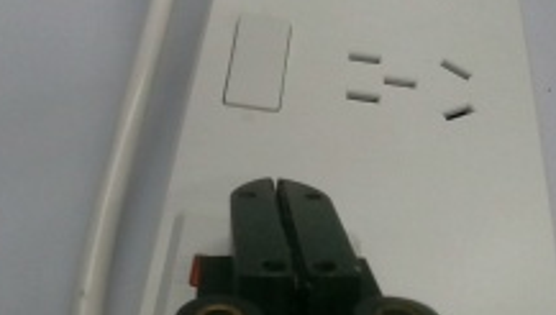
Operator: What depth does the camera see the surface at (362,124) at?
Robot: 137 mm.
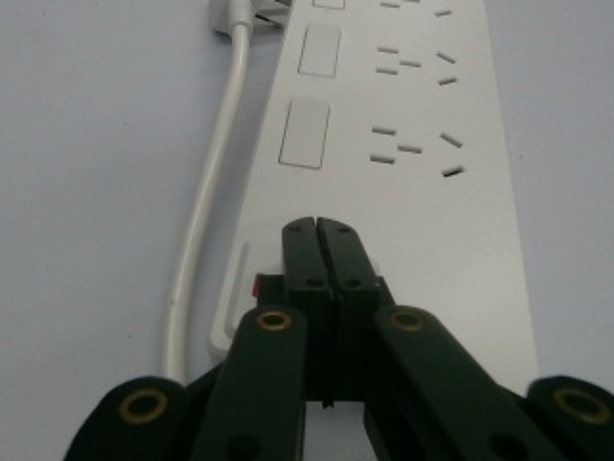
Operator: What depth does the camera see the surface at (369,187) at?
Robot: 135 mm.
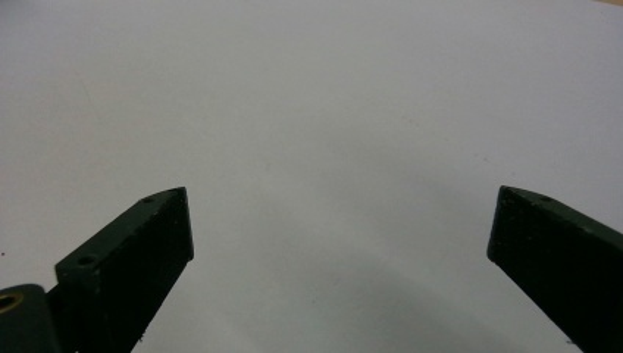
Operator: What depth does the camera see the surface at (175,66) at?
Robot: 231 mm.
